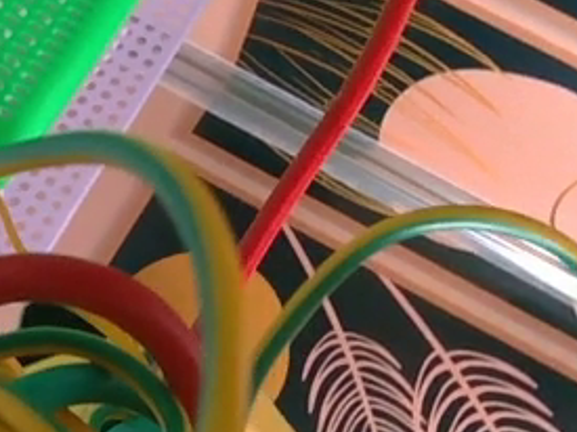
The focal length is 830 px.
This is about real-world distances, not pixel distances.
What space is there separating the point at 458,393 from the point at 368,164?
0.824 feet

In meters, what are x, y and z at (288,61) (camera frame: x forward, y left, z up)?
(0.864, 0.002, 0.158)

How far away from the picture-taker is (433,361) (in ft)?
2.817

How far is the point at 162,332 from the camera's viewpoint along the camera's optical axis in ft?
0.241

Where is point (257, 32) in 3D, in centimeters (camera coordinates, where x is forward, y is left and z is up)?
(84.7, 3.4, 18.5)

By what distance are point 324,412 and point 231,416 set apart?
0.765m

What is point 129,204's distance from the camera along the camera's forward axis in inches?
33.03

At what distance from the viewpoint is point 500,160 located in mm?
856

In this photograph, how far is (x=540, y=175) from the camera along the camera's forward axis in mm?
849

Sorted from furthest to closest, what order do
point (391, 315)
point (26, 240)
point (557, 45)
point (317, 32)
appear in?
point (391, 315) > point (317, 32) > point (557, 45) > point (26, 240)

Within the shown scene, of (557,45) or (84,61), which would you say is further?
(557,45)

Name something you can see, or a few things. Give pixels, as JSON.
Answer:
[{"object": "tangled cables", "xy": [51, 328]}]

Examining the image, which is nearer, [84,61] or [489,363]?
[84,61]

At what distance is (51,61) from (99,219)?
430mm

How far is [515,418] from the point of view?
853 mm

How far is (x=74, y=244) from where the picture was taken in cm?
80.2

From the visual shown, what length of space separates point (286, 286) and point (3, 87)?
1.642 ft

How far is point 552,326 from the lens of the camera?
0.907m
